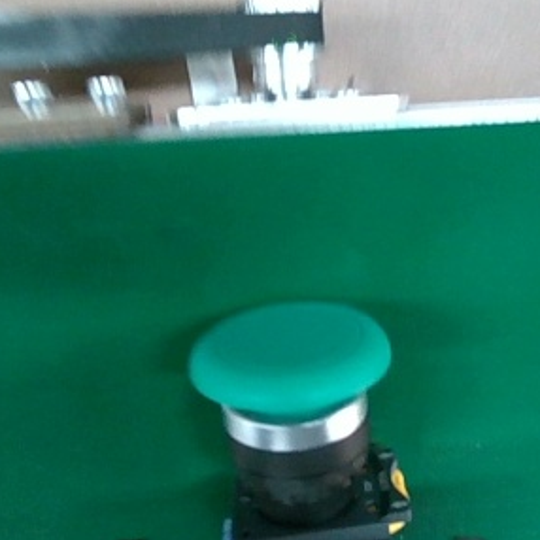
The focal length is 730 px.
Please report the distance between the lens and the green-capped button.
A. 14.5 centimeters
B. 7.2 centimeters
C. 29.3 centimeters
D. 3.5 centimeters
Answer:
A
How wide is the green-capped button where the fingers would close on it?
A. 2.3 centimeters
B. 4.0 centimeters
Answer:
B
